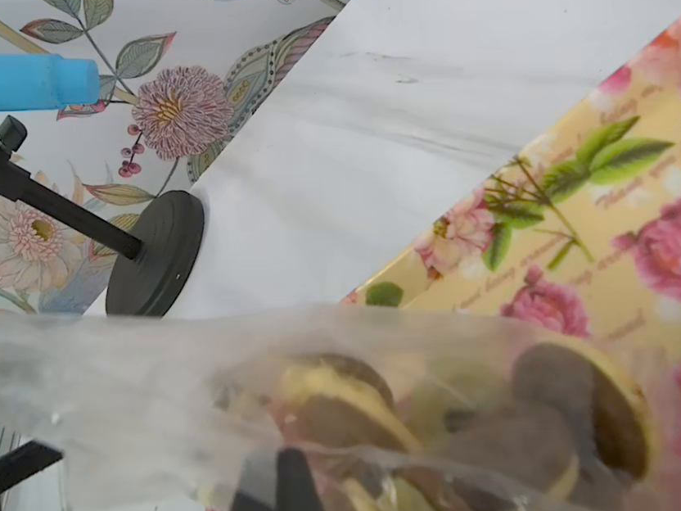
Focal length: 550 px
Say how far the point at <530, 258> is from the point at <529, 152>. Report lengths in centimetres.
3.5
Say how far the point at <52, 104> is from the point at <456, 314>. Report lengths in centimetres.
24.9
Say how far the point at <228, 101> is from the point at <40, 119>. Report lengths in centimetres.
16.4
